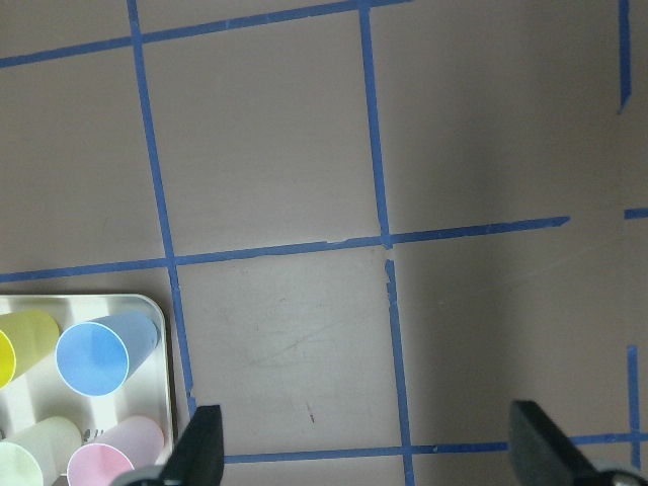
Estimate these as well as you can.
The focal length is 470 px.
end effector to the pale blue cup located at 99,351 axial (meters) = 0.340
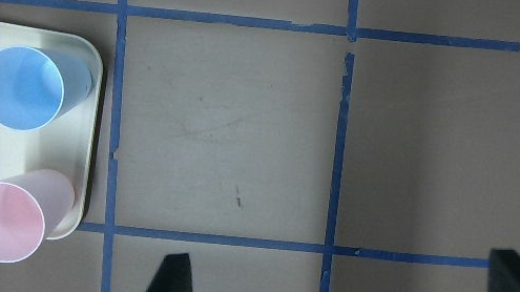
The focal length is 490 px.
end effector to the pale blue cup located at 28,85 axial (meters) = 0.330
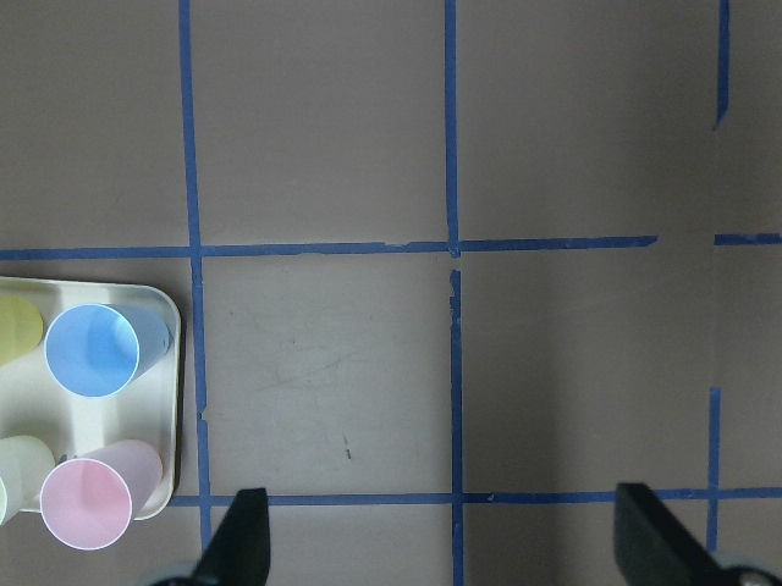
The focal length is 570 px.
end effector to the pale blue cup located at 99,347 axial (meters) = 0.340
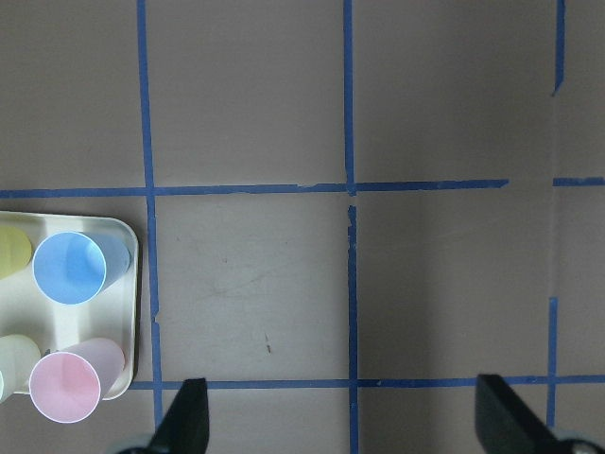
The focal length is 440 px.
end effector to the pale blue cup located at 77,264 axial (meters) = 0.341
